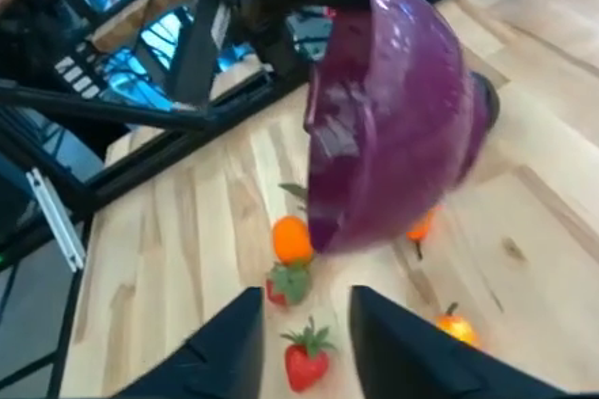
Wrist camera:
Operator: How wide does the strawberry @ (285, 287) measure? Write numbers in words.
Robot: four centimetres
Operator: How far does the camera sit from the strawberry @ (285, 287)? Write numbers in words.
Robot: thirty-six centimetres
